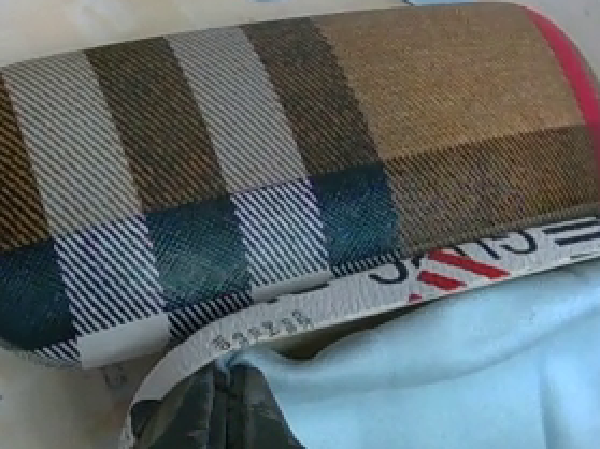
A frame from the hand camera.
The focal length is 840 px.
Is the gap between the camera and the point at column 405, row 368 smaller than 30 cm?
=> Yes.
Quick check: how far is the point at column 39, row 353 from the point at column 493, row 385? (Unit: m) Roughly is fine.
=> 0.10
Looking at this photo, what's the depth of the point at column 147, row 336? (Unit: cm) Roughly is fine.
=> 15
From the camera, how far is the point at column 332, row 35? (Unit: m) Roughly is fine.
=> 0.17
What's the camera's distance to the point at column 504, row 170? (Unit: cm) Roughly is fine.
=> 18
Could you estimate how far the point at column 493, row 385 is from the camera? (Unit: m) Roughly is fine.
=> 0.18
